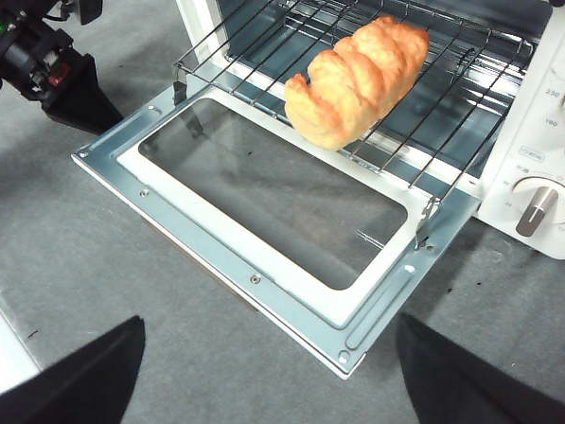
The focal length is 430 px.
- For a loop over y counting down from height-1 in top-left-origin pixel coordinates, which is reached first, the cream-white boxy Toshiba toaster oven at (324, 237) or the bread at (361, 76)?
A. the bread
B. the cream-white boxy Toshiba toaster oven
- B.
- If the gripper must avoid moving toward the bread at (361, 76), should it shift left or right in the camera image?
A. right
B. left
- B.
